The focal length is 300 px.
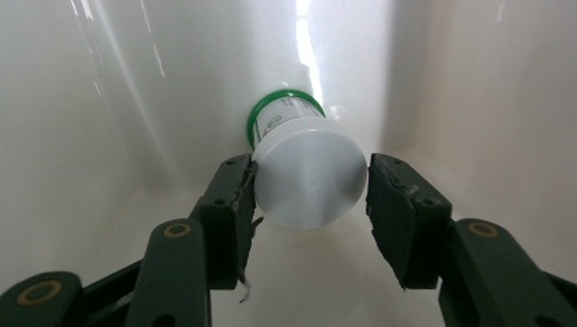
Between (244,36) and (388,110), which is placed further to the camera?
(388,110)

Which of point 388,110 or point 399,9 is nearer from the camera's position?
point 399,9

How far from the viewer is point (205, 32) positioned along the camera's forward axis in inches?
5.19

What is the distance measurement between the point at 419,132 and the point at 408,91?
1.00 inches

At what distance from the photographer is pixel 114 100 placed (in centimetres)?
14.0

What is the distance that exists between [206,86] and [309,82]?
0.163ft

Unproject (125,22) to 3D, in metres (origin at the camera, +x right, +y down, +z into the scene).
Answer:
(-0.069, -0.059, 0.126)

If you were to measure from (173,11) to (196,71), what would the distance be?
26 millimetres

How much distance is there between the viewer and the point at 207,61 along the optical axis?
0.452 ft

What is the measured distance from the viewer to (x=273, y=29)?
0.135 meters

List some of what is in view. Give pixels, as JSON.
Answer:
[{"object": "small bottle", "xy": [306, 169]}]

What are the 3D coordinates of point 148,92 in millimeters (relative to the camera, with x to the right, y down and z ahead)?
(-66, -33, 140)

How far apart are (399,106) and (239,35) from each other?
9.0 cm

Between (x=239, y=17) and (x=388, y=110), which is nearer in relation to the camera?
(x=239, y=17)

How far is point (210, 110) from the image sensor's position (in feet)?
0.491

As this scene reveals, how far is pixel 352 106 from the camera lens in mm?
158

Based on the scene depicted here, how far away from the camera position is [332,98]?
15.5cm

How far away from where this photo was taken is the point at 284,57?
5.57 inches
